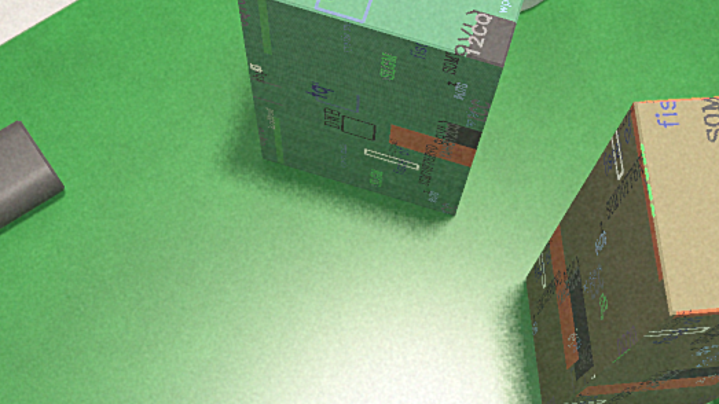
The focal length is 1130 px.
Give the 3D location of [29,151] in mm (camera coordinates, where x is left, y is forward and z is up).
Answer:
(148, 514, 22)

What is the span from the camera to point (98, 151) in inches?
21.20

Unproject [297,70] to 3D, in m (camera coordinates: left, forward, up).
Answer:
(0.024, 0.434, 0.050)

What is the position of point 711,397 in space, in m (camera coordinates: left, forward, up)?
(-0.152, 0.482, -0.085)

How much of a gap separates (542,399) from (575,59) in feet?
0.563

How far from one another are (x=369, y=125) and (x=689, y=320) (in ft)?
0.588

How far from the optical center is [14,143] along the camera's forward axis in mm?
515

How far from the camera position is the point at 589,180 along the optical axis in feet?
1.289

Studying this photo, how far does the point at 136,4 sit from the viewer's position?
56.4 centimetres

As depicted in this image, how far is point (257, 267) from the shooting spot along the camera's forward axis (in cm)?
52.2

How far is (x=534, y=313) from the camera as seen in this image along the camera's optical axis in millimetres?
507

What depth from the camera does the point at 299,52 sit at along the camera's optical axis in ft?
1.376

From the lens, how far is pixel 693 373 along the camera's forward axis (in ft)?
1.358

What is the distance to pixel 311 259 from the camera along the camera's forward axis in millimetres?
524
